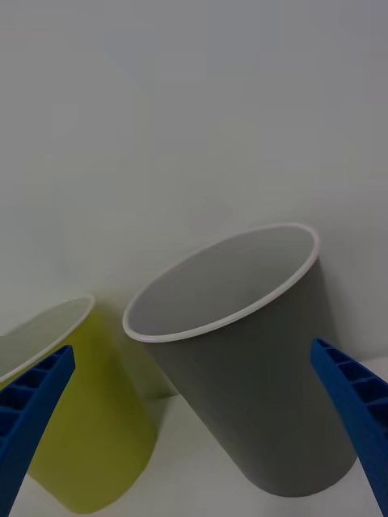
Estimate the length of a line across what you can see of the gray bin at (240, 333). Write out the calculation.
Physical span ≈ 27.5 cm
Edge pixels: (213, 245), (260, 487)
Span in the image = √((260 − 213)² + (487 − 245)²) = 247 px
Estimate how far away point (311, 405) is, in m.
0.271
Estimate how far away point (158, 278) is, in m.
0.399
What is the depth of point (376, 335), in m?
0.416
